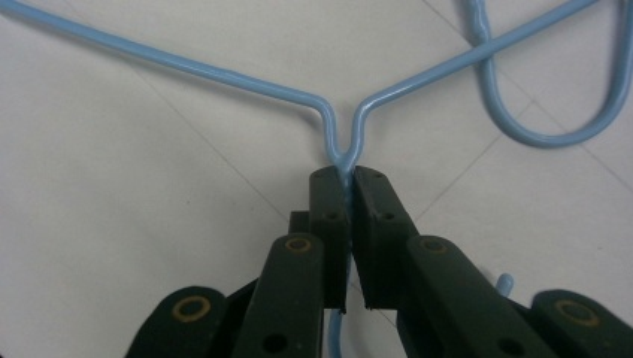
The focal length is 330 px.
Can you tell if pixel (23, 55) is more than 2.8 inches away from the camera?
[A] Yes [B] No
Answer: [A] Yes
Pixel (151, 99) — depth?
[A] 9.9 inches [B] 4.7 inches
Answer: [B] 4.7 inches
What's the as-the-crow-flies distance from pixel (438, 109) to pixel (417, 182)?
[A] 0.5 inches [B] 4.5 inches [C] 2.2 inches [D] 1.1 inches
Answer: [D] 1.1 inches
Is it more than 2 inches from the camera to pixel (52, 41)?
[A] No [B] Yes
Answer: [B] Yes
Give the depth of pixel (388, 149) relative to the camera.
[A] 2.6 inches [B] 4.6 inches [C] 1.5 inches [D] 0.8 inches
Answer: [B] 4.6 inches
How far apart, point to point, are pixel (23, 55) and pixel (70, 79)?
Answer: 0.8 inches
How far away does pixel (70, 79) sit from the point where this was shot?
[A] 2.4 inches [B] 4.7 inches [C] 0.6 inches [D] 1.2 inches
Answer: [B] 4.7 inches
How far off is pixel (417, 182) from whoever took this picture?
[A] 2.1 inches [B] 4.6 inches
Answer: [B] 4.6 inches
